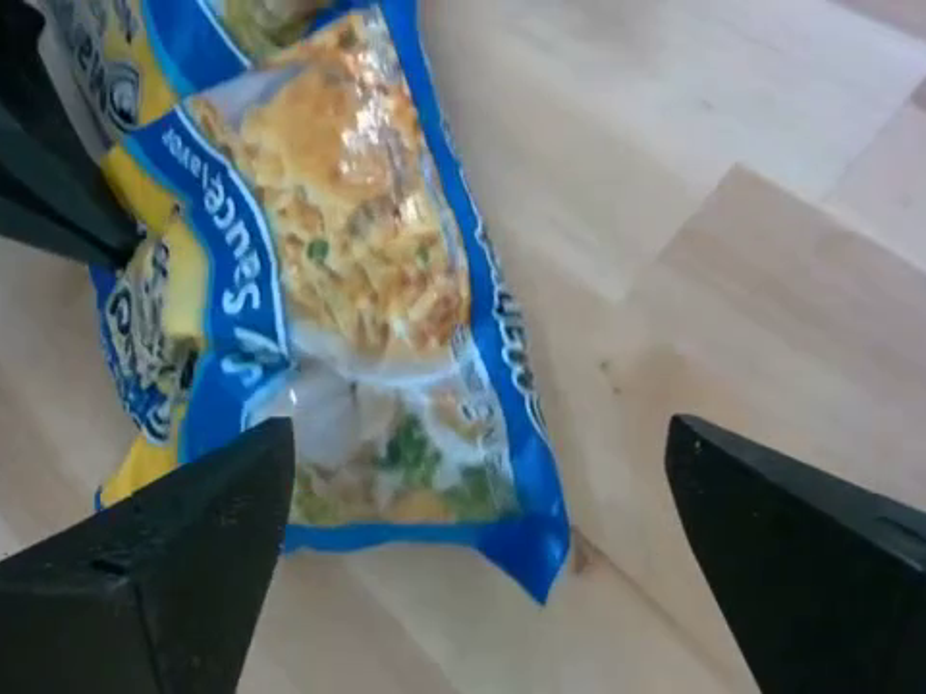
With depth held fixed, what translation aligns the gripper with the blue-edged packet at (309, 301)? (Unit: mm) Return JSON. Use signs: + is left and down.

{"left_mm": 37, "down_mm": -18}

How far past the fingertips, in the pointing direction, is the blue-edged packet at (309, 301)? (Unit: mm) Return JSON.

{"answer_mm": 29}

